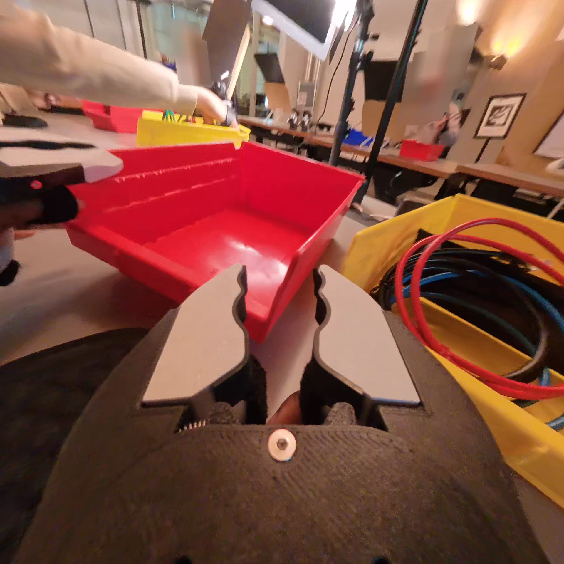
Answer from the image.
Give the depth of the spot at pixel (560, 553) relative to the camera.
12.7 cm.
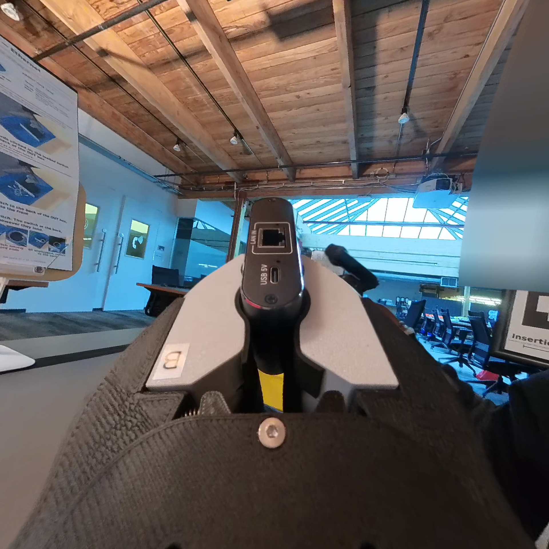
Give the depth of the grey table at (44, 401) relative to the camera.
29.7 cm.
